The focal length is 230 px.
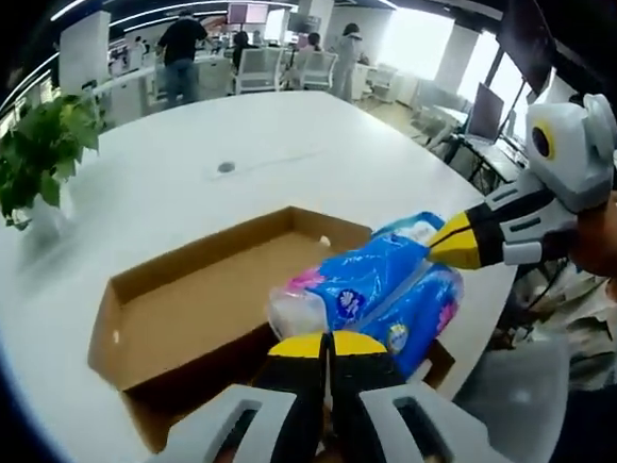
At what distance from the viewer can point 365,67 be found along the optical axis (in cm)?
322.5

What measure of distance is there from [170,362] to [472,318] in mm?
434

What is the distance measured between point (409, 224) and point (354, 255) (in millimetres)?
277

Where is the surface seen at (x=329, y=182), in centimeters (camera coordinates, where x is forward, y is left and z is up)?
(47.8, -4.4, 10.6)

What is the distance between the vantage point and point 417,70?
11.215 ft

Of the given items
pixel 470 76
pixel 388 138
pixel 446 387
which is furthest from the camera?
pixel 470 76

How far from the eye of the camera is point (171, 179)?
0.422 meters

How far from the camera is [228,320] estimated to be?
19.3cm

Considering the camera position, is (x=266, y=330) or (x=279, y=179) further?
(x=279, y=179)

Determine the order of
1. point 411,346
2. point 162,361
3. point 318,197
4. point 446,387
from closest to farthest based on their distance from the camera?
point 411,346 → point 162,361 → point 446,387 → point 318,197

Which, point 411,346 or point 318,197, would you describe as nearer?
point 411,346

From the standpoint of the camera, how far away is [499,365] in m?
0.201

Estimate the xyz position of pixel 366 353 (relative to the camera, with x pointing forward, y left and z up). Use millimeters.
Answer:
(82, -23, -51)

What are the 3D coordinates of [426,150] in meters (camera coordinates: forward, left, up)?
(0.726, -0.439, 0.309)

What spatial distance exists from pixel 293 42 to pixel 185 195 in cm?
371.7

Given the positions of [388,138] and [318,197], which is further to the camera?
[388,138]

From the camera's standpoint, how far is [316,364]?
7.8cm

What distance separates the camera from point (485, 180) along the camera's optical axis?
174.4cm

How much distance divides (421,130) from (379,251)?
2665 millimetres

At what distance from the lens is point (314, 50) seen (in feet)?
7.506

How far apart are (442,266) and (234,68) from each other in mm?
2791

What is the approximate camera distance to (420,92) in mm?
3451

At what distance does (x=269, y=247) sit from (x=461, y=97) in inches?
189.77
